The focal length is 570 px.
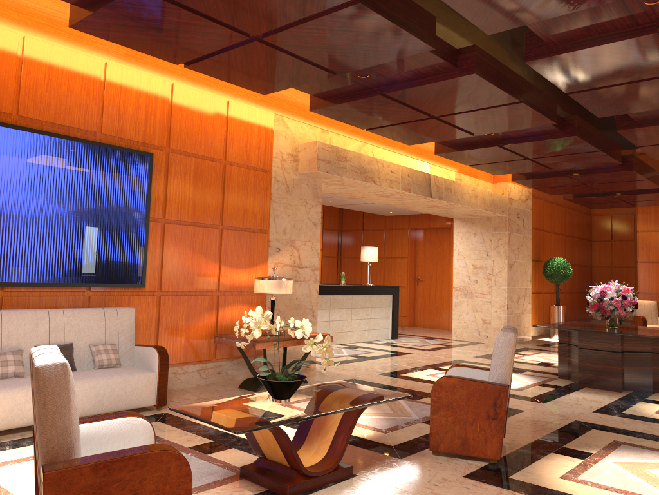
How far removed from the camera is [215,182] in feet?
22.6

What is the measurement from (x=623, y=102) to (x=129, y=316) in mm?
5621

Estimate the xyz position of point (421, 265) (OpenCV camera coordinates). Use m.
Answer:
(2.52, 1.11, 15.67)

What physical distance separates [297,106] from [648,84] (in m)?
4.35

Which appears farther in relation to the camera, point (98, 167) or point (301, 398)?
point (98, 167)

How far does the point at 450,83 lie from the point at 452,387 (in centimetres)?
301

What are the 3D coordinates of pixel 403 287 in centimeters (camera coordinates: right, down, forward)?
(201, 172, 1558)

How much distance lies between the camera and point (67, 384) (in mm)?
2257

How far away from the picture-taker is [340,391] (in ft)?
13.6

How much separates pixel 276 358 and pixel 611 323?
4.58 m

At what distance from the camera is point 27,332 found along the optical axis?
4943 mm

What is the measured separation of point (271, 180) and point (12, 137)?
3.27 metres

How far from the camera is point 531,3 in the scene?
402 centimetres

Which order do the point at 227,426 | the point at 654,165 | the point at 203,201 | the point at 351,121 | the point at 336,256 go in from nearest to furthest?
the point at 227,426 < the point at 203,201 < the point at 351,121 < the point at 654,165 < the point at 336,256

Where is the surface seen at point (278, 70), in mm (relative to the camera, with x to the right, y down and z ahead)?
(-495, -1488, 5515)

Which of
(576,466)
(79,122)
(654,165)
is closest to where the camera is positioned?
(576,466)

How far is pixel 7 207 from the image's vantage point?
200 inches

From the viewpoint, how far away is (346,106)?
6615 mm

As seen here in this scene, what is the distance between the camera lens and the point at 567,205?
16245mm

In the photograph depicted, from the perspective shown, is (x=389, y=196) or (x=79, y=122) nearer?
(x=79, y=122)

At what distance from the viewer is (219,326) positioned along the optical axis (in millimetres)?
6858

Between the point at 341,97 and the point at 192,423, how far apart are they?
3.78 metres

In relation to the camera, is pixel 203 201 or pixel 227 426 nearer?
pixel 227 426
